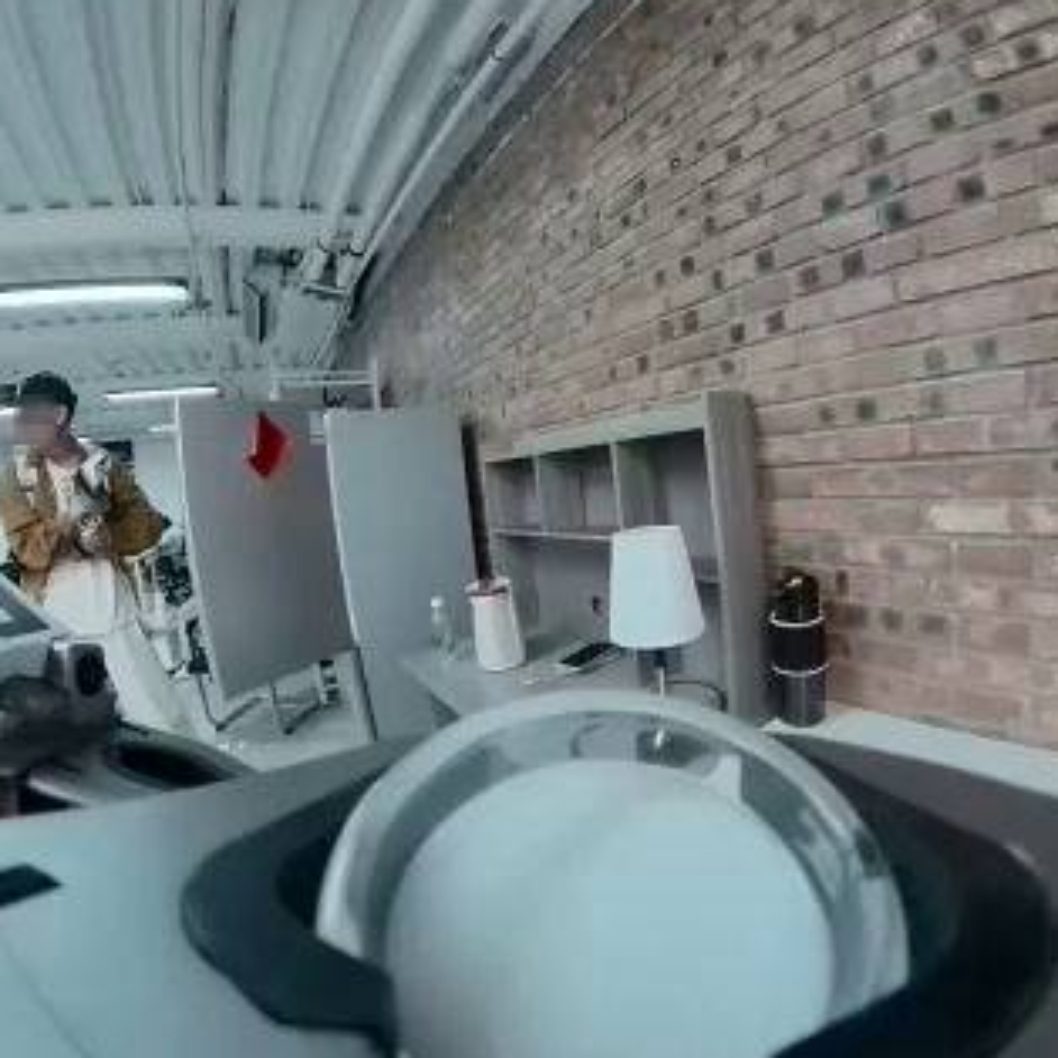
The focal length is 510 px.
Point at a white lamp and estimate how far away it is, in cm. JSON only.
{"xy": [655, 608], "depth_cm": 76.4}
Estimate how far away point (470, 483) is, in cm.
197.0
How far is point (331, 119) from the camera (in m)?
1.82
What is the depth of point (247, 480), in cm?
129.5
